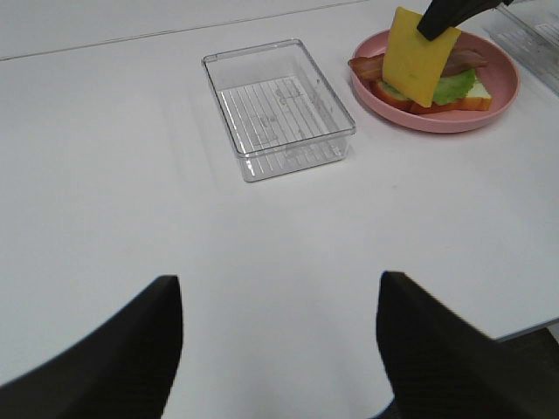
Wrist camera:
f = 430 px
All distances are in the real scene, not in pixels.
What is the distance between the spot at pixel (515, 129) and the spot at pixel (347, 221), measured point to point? 25.6 cm
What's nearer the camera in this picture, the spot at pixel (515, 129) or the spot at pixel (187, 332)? the spot at pixel (187, 332)
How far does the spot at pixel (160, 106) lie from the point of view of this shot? 56.2 cm
